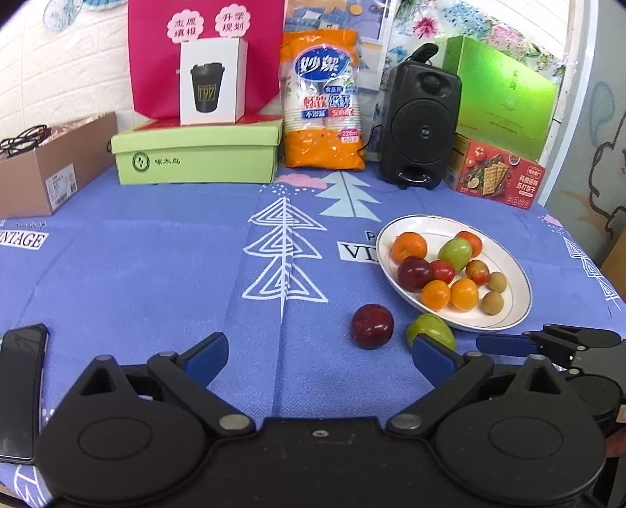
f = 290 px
Comparing pixel (374,205) with pixel (122,220), the object at greater depth is pixel (374,205).
The distance between the camera and pixel (112,169) comes out to 45 centimetres.
The real-world distance between pixel (122,220) and pixel (374,205) is approximately 36 centimetres.
Checking pixel (160,325) against pixel (197,397), the farther from the camera turns out to be pixel (160,325).
As the crow flies, pixel (197,397) to pixel (160,325) is 18 centimetres.
